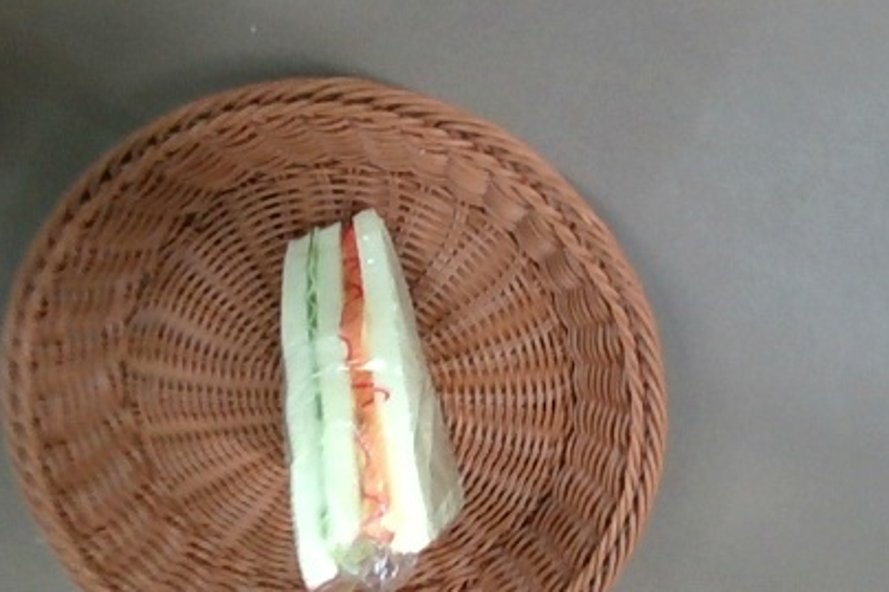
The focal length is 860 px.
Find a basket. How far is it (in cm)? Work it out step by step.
Pixel: (119, 320)
Opposite edges: (58, 209), (615, 580)
Size in pixels = sqrt((615 - 58)**2 + (580 - 209)**2) = 669 px
Physical size ~ 28.8 cm
Depth = focal length * physical size / size in pixels = 860 * 28.8 / 669 = 37.0 cm
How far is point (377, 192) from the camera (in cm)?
38.8
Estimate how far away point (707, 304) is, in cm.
41.3
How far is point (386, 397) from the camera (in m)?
0.323
